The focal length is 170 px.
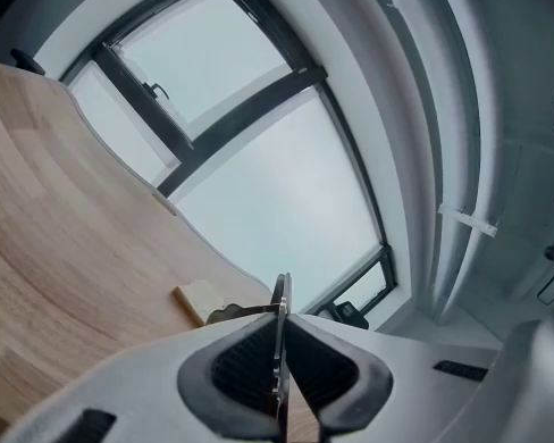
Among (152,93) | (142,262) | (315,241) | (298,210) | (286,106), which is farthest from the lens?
(315,241)

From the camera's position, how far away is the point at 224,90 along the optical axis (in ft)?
2.567

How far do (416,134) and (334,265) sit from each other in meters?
1.244

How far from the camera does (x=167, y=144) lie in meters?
0.747

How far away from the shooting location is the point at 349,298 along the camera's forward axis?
1.825 m

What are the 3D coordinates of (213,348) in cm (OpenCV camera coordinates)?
(-2.7, 5.3, 5.9)

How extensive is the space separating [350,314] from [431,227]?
106.0 centimetres

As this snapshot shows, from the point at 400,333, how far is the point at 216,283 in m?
3.327

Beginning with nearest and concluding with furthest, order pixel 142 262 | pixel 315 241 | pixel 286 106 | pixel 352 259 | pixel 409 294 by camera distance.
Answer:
pixel 142 262 < pixel 286 106 < pixel 315 241 < pixel 352 259 < pixel 409 294

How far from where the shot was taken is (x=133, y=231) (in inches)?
13.41

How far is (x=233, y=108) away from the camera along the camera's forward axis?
2.556 ft

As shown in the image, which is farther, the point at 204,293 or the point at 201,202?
the point at 201,202

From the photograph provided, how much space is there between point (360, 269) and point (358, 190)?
0.832m

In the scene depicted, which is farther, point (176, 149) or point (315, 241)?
point (315, 241)

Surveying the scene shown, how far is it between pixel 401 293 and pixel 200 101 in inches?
114.19

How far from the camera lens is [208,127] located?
77.5 centimetres

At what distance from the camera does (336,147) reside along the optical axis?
111.5 centimetres

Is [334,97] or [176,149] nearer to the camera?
[176,149]

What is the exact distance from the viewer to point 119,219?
31.8 cm

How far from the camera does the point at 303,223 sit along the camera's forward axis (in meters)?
1.255

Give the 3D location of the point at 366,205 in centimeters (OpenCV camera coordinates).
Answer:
(77.9, -15.0, 139.8)

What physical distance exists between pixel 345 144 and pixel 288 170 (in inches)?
18.31

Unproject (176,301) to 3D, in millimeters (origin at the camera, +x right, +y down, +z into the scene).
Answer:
(-217, 170, 316)
